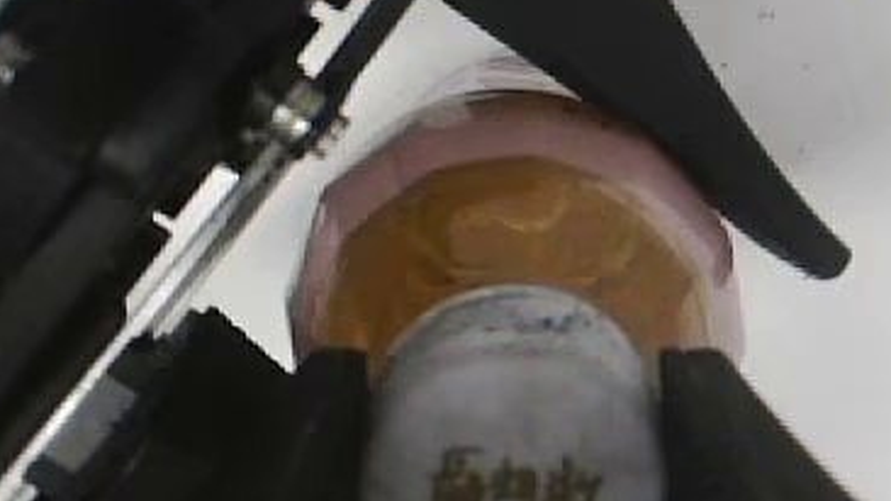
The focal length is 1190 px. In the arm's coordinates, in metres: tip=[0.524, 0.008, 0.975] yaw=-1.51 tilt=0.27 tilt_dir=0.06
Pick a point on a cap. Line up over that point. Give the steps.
Cap: pixel (507, 490)
Where the gripper would land: (518, 443)
Error right in the picture: about -0.002 m
Error up in the picture: about 0.002 m
Picture right, in the arm's axes = (cos(yaw), sin(yaw)) = (cos(-1.51), sin(-1.51)) = (0.061, -0.998)
Picture up, in the arm's axes = (-sin(yaw), cos(yaw)) = (0.998, 0.061)
Move = error right * picture right + error up * picture up = -0.002 * (0.061, -0.998) + 0.002 * (0.998, 0.061) = (0.002, 0.002) m
Goal = tip + move = (0.524, 0.008) + (0.002, 0.002) = (0.526, 0.010) m
Distance to move = sqrt(0.002^2 + 0.002^2) = 0.003 m
Lined up before the move (within 0.02 m)? 0.003 < 0.02, so yes
